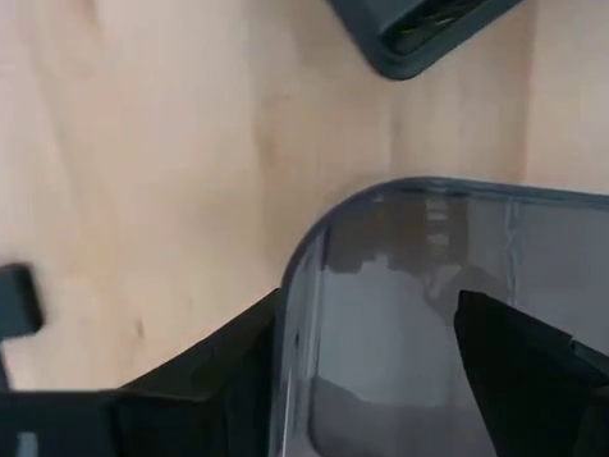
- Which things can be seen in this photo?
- A grey container with a rounded corner, a dark object at the top edge, black gripper parts and a light wooden surface are visible.
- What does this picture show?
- It shows a close view from above of black gripper parts at a grey, round-cornered container on a pale wooden surface, with another dark object nearby.
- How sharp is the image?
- Rather soft and blurry
- Work out how far the spot at pixel [7, 364] is from the camera's viewpoint.
- About 163 mm.
